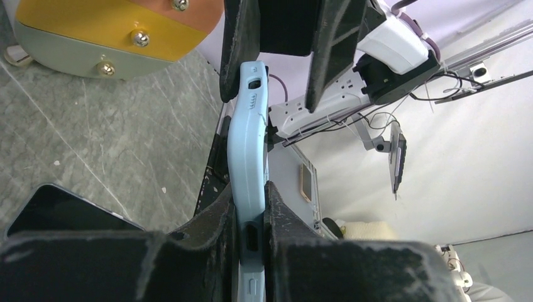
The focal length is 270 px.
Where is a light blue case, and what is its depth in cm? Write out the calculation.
Location: (249, 171)
Edge pixels: (230, 181), (264, 181)
Size in pixels = 264 - 230 = 34 px
Physical size ≈ 1.1 cm
Distance = focal length · physical size / size in pixels = 270 · 1.1 / 34 = 8.7 cm
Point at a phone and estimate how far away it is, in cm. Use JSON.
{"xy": [306, 176], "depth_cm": 106.2}
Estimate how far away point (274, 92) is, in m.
0.874
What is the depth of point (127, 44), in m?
0.359
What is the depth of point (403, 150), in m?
0.748
